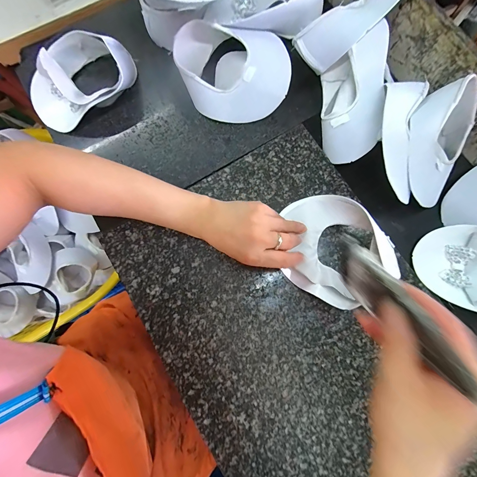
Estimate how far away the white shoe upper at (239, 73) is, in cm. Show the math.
Opposite edges: (175, 64), (291, 64)
Physical size ≈ 17.4 cm
Apparent size = 291 - 175 = 116 px
Focal length ≈ 250 px
Depth = focal length * physical size / apparent size = 250 * 17.4 / 116 = 37.5 cm
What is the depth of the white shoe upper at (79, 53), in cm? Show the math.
Opposite edges: (34, 109), (124, 47)
Physical size ≈ 16.5 cm
Apparent size = sqrt((124 - 34)^2 + (109 - 47)^2) = 109 px
Depth = focal length * physical size / apparent size = 250 * 16.5 / 109 = 37.8 cm
